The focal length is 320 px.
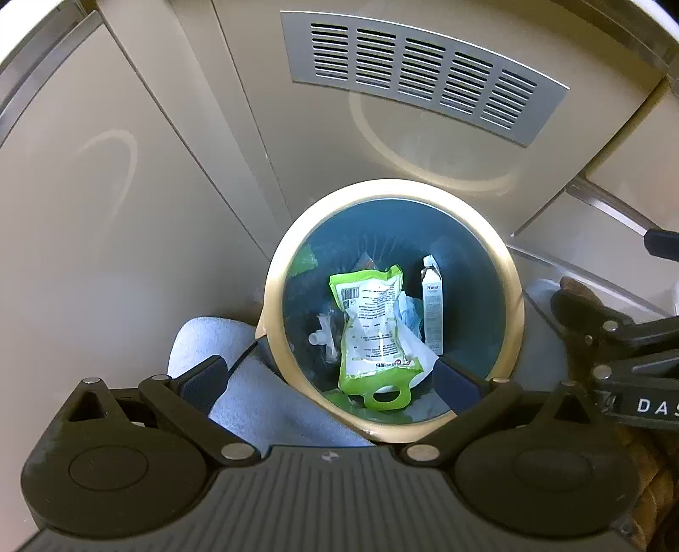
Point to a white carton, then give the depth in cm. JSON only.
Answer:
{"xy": [433, 310], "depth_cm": 45.0}

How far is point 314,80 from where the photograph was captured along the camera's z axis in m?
0.242

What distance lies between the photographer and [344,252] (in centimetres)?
43.6

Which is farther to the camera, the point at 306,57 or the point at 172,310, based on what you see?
the point at 172,310

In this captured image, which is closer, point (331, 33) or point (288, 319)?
point (331, 33)

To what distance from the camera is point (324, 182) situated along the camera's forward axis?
0.432m

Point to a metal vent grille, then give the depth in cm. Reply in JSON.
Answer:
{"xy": [425, 77], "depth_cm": 20.2}

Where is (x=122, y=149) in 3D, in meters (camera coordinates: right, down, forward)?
(-0.181, -0.116, 0.209)

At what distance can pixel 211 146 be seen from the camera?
1.113 feet

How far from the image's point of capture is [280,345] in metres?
0.311

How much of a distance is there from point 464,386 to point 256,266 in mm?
551

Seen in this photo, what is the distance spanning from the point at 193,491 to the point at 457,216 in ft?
1.204

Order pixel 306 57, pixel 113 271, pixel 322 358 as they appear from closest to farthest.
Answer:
pixel 306 57 → pixel 113 271 → pixel 322 358

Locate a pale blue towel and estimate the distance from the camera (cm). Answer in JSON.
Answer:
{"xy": [255, 391], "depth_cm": 26.8}

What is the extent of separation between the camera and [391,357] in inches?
17.68

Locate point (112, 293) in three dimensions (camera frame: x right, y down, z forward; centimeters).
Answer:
(-21.2, 0.9, 25.0)

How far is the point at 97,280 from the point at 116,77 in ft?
0.580

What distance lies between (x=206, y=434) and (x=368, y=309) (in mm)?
400

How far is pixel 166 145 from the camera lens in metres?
0.264

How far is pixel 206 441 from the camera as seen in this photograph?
0.062 metres
